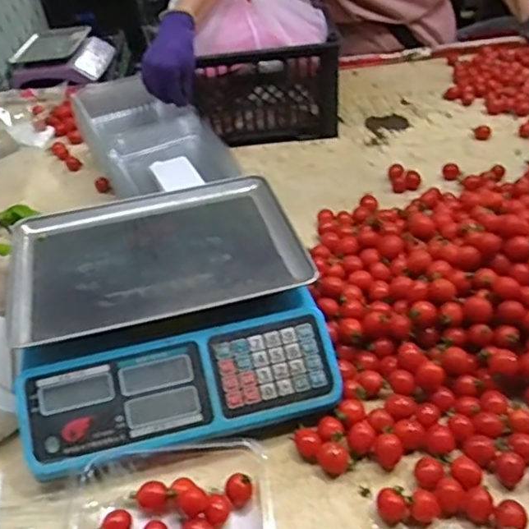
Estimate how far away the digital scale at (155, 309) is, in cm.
69.5
